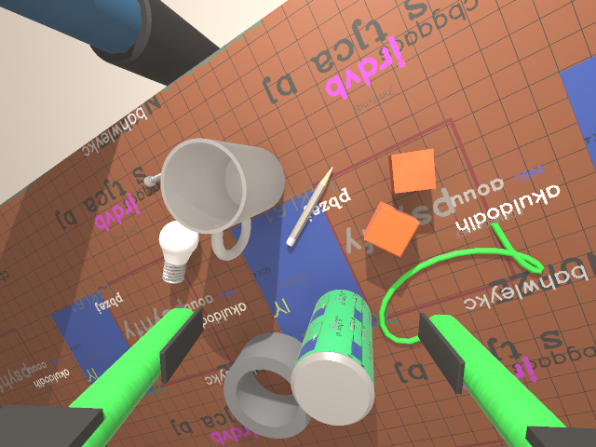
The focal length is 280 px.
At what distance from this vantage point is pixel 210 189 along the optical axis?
30.0cm

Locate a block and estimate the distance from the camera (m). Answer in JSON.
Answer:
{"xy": [412, 171], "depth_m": 0.255}

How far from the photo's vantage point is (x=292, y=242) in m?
0.324

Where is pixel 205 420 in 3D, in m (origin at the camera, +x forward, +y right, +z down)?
(0.418, -0.137, 0.291)

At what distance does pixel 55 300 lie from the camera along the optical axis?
1.441 ft

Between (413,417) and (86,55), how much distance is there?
5.026 feet

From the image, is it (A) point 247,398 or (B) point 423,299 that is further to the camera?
(A) point 247,398

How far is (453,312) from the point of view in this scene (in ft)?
1.005

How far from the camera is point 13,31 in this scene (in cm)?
116.8

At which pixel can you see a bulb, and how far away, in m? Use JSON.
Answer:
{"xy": [176, 250], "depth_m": 0.322}

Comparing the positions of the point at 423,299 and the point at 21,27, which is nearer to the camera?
the point at 423,299

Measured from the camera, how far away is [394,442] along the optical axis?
1.163 feet

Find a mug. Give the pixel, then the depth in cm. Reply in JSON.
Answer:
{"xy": [218, 189], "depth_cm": 31.5}

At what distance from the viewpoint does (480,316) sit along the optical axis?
0.986ft

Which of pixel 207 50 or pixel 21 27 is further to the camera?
pixel 21 27

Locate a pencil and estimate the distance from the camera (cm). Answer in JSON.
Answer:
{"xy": [308, 209], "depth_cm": 31.1}

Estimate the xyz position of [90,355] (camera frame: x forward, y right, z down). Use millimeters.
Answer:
(446, -326, 207)

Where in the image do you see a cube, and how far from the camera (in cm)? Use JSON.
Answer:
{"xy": [390, 229], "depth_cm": 26.7}

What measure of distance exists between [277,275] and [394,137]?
0.664ft

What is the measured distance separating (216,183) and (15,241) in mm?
370

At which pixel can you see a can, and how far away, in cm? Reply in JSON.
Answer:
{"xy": [336, 360], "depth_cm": 21.3}

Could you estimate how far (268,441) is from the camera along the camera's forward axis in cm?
39.9

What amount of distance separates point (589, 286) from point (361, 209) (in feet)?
0.744
